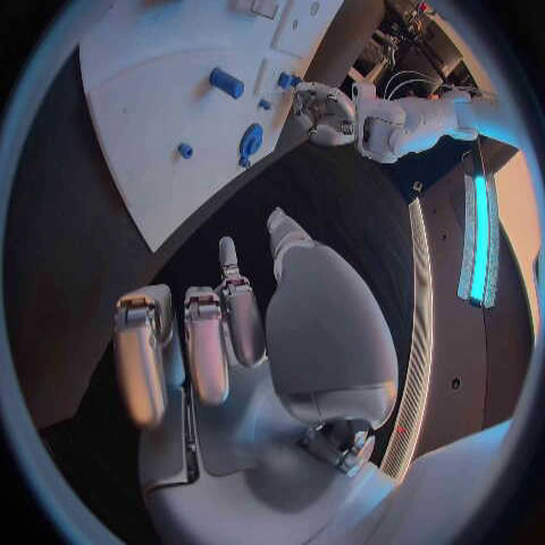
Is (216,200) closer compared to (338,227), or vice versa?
(216,200)

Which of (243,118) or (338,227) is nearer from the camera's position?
(243,118)

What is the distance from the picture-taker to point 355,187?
1.299 metres

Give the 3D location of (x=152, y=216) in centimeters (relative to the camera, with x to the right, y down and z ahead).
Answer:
(-16.1, -6.1, 17.0)

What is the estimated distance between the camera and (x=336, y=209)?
1085 mm

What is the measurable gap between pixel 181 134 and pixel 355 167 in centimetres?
192.6

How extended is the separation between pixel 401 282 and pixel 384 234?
0.413 m

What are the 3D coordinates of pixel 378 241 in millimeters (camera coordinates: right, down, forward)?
(1001, -222, 1175)

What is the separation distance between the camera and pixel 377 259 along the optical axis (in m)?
1.097

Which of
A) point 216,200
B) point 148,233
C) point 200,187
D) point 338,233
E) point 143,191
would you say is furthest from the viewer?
point 338,233

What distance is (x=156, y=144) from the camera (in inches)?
4.21

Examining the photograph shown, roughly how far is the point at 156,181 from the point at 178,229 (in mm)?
141

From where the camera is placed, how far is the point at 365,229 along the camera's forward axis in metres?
1.143

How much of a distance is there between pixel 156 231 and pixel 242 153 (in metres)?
0.201

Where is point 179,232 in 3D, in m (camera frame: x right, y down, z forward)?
(-0.182, -0.064, 0.277)

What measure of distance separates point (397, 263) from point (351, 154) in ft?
3.846

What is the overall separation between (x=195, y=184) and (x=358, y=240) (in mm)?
1192

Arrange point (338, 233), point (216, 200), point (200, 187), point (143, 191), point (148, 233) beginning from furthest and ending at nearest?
point (338, 233) → point (216, 200) → point (200, 187) → point (148, 233) → point (143, 191)

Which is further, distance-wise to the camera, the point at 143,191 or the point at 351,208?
the point at 351,208

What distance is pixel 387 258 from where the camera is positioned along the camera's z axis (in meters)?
1.157

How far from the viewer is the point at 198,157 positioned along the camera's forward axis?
18.0 cm

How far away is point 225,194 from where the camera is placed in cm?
35.2

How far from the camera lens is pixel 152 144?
103 millimetres
